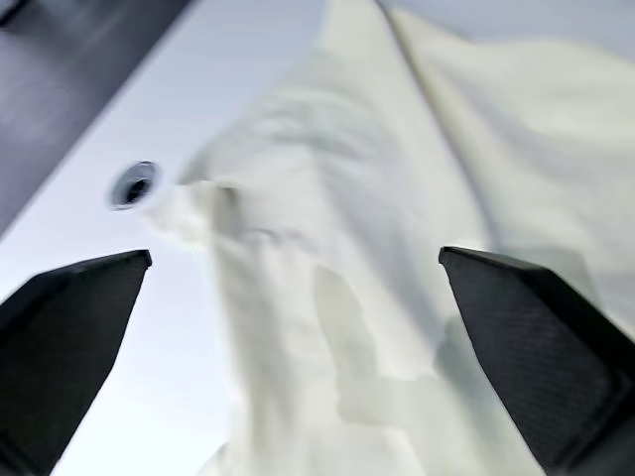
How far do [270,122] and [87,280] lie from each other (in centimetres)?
27.1

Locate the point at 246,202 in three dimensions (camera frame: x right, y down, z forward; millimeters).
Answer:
(-61, -43, 260)

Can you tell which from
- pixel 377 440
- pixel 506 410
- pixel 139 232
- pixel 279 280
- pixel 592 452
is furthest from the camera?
pixel 139 232

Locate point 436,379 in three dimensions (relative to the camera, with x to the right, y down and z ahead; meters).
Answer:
(0.060, 0.064, 0.151)

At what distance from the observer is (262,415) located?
17.1 cm

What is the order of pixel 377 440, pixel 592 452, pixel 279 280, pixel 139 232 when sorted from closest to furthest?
1. pixel 592 452
2. pixel 377 440
3. pixel 279 280
4. pixel 139 232

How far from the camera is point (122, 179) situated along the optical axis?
344mm

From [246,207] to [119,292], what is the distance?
0.178 meters

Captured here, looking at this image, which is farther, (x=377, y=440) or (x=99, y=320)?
(x=377, y=440)

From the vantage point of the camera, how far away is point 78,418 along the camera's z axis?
68mm

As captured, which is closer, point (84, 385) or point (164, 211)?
point (84, 385)

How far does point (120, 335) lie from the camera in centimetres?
8.6

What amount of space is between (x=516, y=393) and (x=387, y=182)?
174 mm

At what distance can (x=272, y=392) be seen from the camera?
17.6cm

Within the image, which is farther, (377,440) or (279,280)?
(279,280)

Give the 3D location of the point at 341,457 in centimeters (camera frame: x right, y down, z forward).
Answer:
(1.2, 10.3, 15.0)

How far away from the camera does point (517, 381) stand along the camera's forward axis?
2.58 inches

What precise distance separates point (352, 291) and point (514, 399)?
12.4cm

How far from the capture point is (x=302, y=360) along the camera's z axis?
179 mm

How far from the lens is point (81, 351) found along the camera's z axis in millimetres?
70

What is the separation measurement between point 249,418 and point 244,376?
24mm

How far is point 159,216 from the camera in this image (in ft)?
0.951

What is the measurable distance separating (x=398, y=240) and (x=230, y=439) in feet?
0.506
